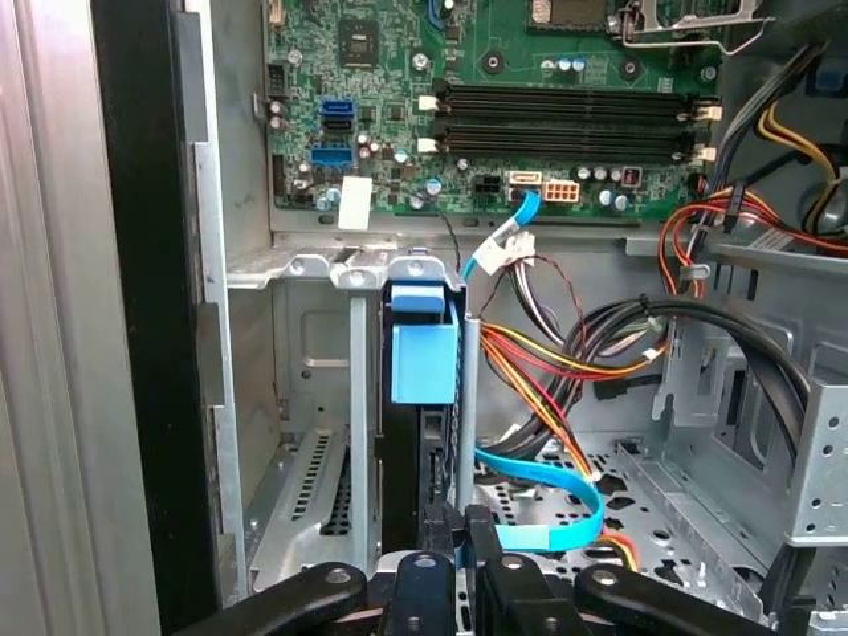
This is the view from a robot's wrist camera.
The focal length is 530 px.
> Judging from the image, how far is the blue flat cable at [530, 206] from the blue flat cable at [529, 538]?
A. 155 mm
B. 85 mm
A
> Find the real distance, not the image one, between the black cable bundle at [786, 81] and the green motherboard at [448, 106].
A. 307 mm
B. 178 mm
B
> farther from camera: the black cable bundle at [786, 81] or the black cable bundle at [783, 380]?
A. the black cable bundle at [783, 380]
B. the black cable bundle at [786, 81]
B
